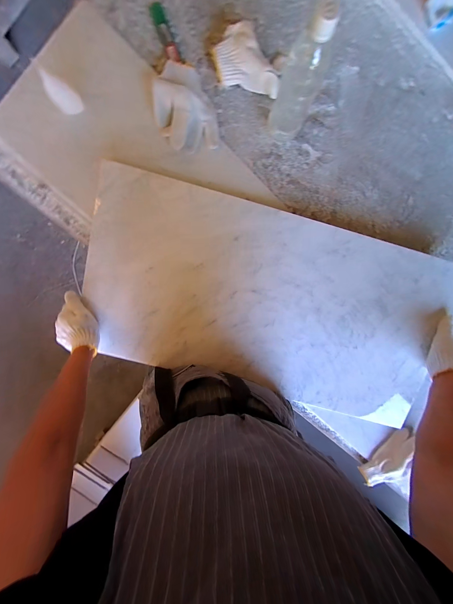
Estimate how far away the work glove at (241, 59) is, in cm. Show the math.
Edges: (230, 23), (272, 99)
Real span ~ 16.7 cm
Span in the image = sqrt((272 - 230)**2 + (99 - 23)**2) = 87 px
Focal length ~ 220 px
Depth = focal length * real span / span in the image = 220 * 16.7 / 87 = 42.2 cm
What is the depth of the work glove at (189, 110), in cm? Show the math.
Edges: (166, 61), (200, 147)
Real span ~ 18.1 cm
Span in the image = sqrt((200 - 166)**2 + (147 - 61)**2) = 92 px
Depth = focal length * real span / span in the image = 220 * 18.1 / 92 = 43.3 cm
